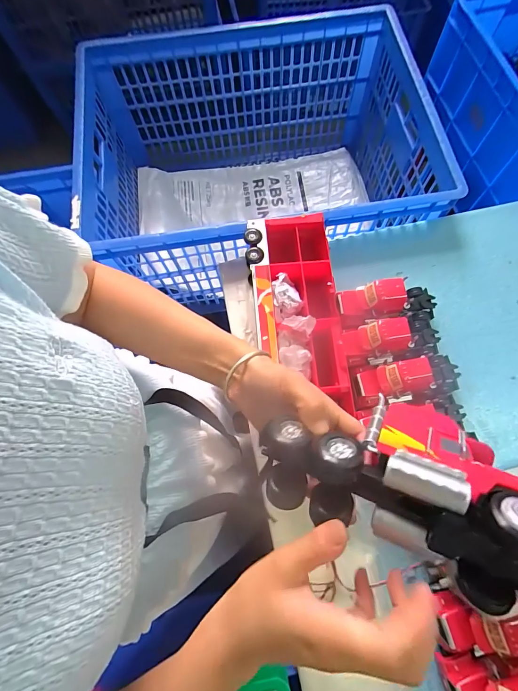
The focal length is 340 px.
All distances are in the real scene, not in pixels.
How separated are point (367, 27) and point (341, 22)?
0.07 meters

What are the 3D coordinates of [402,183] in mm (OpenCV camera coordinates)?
(409, -460, 931)

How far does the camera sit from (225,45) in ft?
2.97

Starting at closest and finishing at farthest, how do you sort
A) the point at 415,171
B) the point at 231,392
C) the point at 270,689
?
the point at 231,392 < the point at 270,689 < the point at 415,171

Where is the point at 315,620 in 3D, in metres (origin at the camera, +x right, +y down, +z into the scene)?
(0.033, 0.161, 0.201)

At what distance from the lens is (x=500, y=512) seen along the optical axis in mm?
195

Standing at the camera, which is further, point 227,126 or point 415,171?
point 227,126

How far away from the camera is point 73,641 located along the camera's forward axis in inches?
7.17

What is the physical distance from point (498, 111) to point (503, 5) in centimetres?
39.3

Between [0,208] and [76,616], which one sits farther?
[0,208]

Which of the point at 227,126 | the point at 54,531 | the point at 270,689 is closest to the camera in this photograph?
the point at 54,531

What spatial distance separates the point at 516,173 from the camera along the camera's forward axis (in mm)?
812

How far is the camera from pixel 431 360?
63.8 cm

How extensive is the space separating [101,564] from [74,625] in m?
0.03

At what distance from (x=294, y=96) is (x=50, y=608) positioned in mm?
1305

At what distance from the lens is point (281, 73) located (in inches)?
38.25

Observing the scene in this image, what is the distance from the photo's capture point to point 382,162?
103.2 cm

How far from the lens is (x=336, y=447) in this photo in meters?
0.24

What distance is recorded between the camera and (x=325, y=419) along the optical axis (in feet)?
0.81

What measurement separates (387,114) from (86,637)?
1.24 metres

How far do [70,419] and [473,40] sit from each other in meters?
1.24

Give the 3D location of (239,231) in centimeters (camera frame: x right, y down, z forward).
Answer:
(-4.0, -23.9, 69.8)
